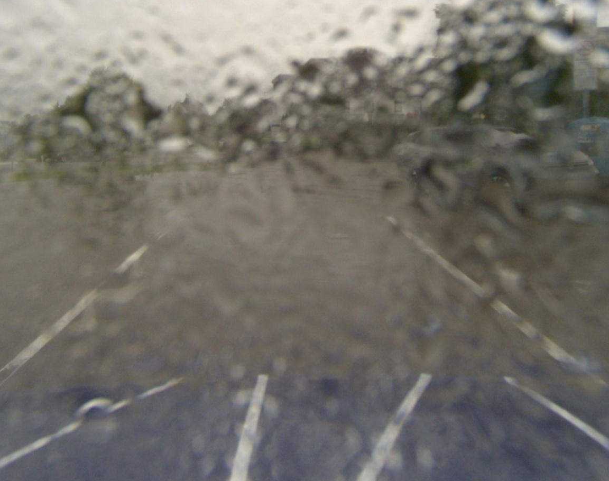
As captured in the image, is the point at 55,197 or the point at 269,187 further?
the point at 269,187

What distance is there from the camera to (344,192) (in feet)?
43.3

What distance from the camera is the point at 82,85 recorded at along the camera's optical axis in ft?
76.4

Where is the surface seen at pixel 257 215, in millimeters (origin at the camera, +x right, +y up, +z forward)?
(-990, 534, 9801)

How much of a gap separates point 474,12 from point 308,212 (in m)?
10.2

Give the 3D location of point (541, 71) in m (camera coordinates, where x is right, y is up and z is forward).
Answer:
(7.94, 5.72, 16.12)

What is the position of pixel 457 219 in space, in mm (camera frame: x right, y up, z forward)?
(2768, 444, 9262)

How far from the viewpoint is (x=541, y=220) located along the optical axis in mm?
9086

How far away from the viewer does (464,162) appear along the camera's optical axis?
9.79 metres

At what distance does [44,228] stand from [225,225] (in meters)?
3.27

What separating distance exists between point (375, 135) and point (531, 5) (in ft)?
80.6

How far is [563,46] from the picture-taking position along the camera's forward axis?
16905 mm

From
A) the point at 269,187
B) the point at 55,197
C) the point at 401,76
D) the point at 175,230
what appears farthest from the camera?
the point at 401,76

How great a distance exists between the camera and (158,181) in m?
16.6

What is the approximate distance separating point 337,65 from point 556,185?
5919 centimetres

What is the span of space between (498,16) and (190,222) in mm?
12663

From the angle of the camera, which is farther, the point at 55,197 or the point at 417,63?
the point at 417,63

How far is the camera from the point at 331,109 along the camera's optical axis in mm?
44042

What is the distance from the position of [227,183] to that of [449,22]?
948 cm

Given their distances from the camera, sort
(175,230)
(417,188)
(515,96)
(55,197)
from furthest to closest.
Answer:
1. (515,96)
2. (55,197)
3. (417,188)
4. (175,230)

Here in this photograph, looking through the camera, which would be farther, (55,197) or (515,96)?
(515,96)

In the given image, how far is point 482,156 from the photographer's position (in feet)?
31.2

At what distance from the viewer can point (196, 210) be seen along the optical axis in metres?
10.4
